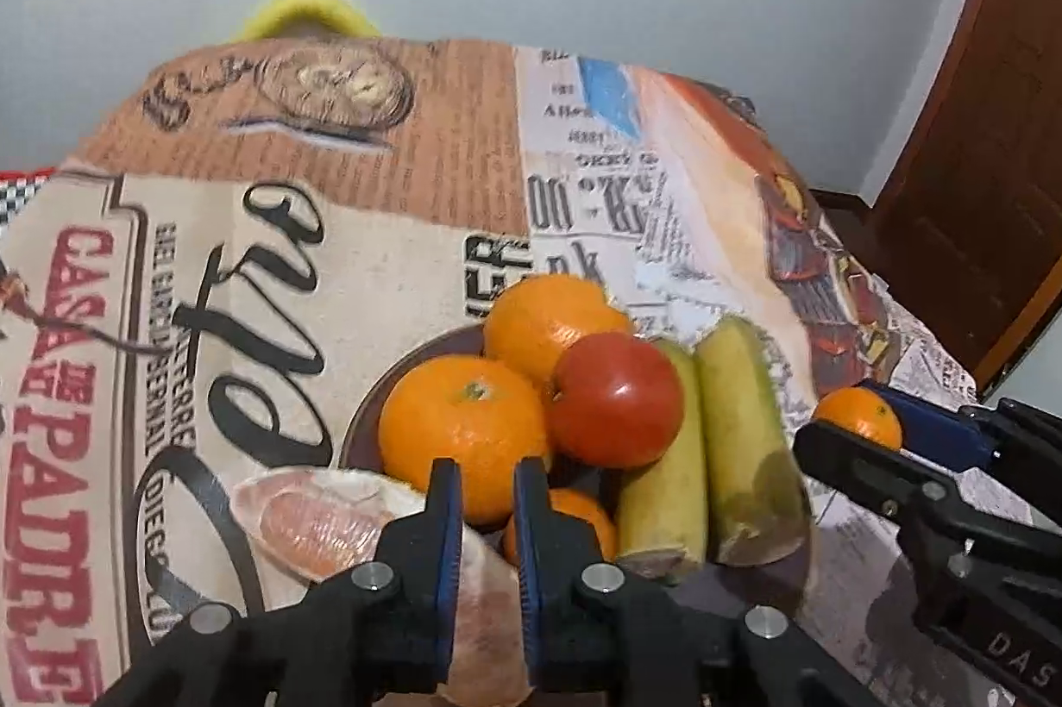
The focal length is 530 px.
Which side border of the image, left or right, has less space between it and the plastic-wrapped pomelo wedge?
left
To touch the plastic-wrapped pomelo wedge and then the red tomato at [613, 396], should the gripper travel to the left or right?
right
